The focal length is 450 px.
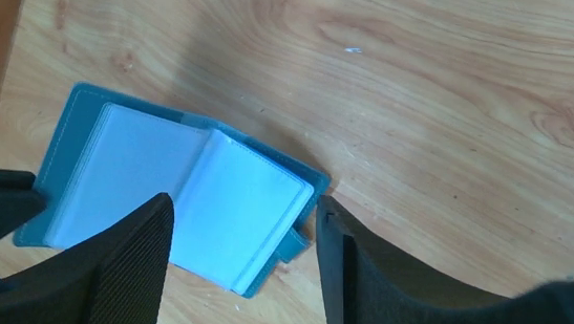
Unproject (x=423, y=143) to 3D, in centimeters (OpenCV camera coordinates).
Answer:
(7.4, -1.0, 25.1)

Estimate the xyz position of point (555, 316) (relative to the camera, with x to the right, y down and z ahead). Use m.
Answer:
(0.020, 0.012, 0.035)

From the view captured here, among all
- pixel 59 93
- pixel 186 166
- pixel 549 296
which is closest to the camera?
pixel 549 296

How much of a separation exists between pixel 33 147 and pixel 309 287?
294mm

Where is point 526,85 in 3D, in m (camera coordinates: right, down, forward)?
(0.117, -0.038, 0.226)

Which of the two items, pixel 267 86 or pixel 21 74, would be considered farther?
pixel 21 74

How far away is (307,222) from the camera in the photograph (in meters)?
0.288

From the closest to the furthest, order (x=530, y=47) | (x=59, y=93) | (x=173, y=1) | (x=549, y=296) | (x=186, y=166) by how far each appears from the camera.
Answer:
(x=549, y=296) → (x=530, y=47) → (x=186, y=166) → (x=173, y=1) → (x=59, y=93)

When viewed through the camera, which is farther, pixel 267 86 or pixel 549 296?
pixel 267 86

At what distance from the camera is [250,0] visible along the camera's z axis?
0.290 metres

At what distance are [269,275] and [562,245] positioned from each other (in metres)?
0.169

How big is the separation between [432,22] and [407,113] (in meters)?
0.050

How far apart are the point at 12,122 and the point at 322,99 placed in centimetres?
32.4

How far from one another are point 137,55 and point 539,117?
27.0cm

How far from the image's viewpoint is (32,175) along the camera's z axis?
223 mm

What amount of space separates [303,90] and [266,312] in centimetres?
15.2

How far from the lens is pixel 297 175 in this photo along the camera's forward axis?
0.267m

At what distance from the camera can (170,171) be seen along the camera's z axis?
248 millimetres

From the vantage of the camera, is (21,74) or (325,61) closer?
(325,61)

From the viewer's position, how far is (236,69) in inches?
11.80

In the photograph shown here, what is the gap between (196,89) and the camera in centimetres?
31.7

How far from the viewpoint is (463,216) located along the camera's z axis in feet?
0.808

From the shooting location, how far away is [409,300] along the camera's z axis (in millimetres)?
66
